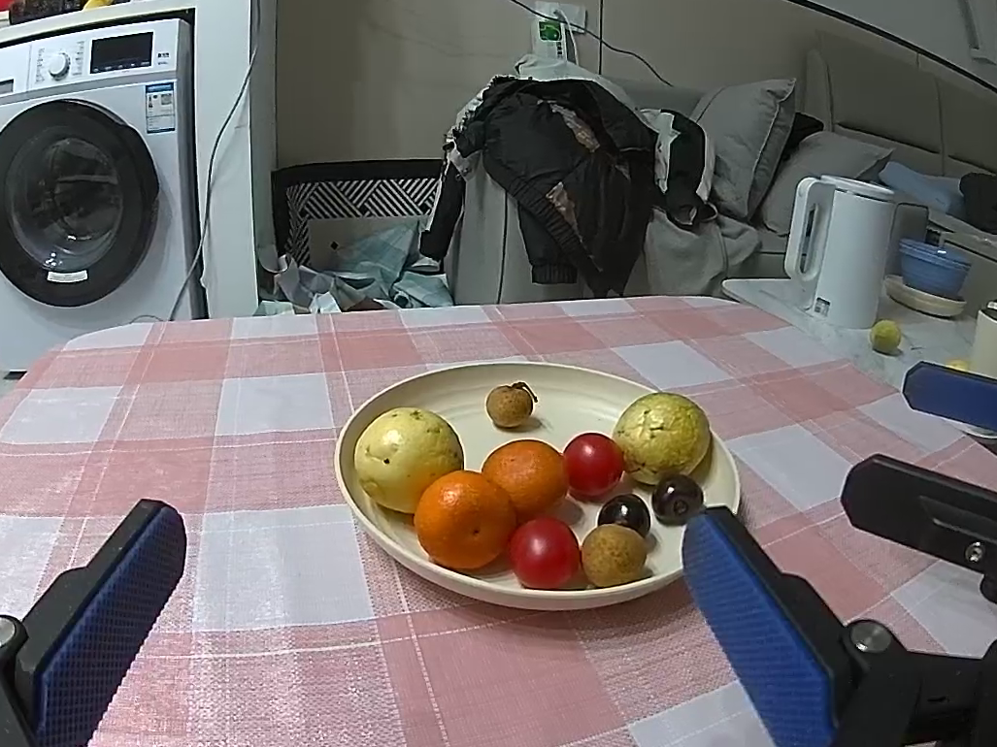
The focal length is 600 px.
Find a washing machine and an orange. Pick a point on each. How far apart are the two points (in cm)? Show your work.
Washing machine: at (79, 125), depth ≈ 110.0 cm
Orange: at (467, 519), depth ≈ 22.2 cm
Offset across the image ≈ 95.9 cm
Depth offset = 110.0 - 22.2 = 87.8 cm
Straight-line distance = √(offset across the image² + depth offset²) = √(95.9² + 87.8²) = 130.0 cm
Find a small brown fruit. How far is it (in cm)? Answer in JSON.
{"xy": [613, 549], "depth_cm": 21.5}
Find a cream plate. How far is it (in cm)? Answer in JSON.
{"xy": [581, 401], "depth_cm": 35.5}
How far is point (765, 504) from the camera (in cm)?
27.6
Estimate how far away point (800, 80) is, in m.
2.116
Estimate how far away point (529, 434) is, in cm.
33.6
